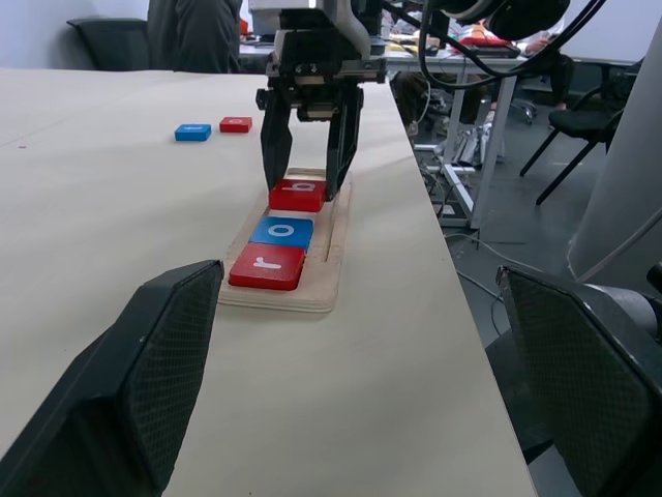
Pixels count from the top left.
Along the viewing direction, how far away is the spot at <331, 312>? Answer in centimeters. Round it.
18 cm
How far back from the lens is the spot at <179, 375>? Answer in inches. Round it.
3 in
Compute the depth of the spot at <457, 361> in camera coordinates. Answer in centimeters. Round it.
16 cm
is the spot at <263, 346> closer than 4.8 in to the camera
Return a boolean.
false
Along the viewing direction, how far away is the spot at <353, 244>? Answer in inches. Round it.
9 in
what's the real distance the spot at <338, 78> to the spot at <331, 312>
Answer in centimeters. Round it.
14 cm
